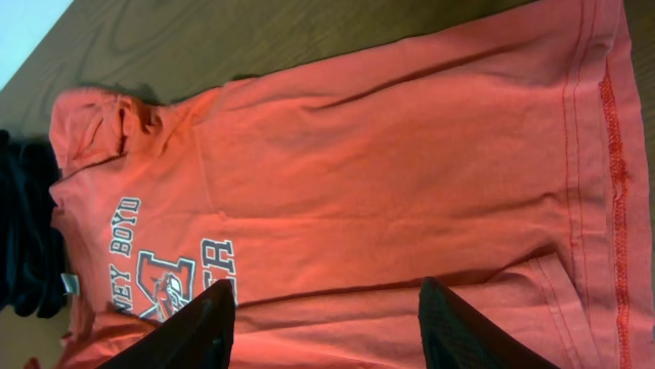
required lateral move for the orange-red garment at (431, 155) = right
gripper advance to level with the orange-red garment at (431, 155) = 17.6 cm
